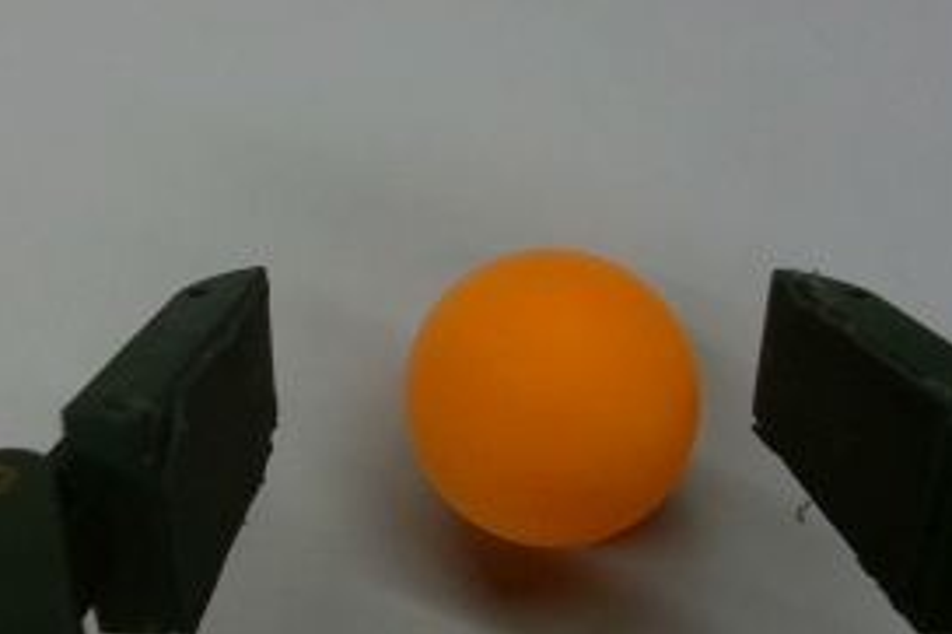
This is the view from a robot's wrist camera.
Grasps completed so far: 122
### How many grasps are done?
122 grasps

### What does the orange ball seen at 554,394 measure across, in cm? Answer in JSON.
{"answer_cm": 3.9}

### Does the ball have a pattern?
No, its visible surface is plain and smooth with no markings.

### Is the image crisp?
No, it looks slightly soft and grainy.

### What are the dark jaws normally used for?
Gripping and holding objects

